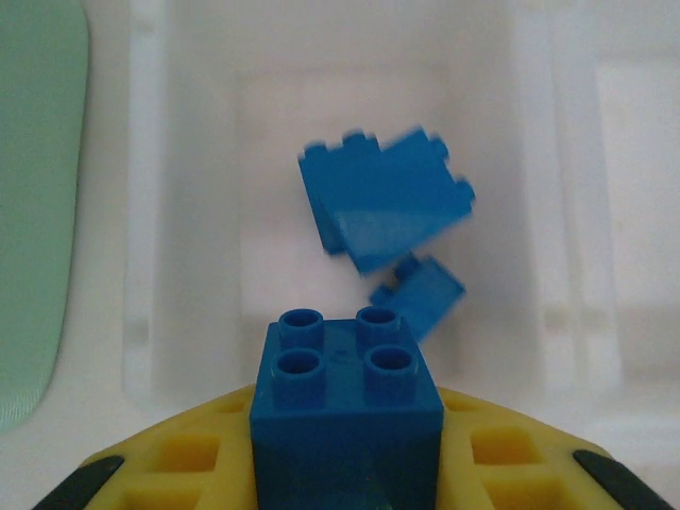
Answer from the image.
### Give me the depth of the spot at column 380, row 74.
I'd estimate 0.194 m.

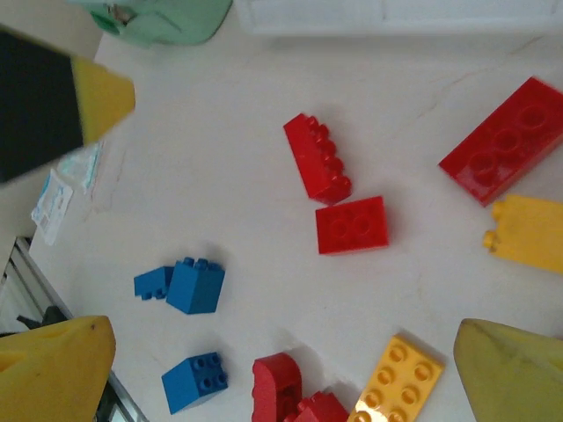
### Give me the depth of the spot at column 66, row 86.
I'd estimate 0.131 m.

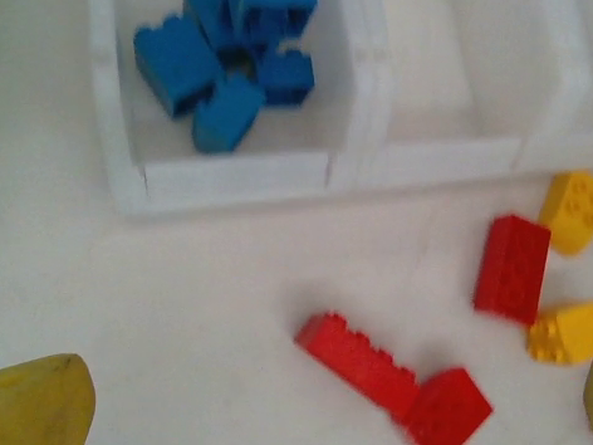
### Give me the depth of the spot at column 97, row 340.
I'd estimate 0.254 m.

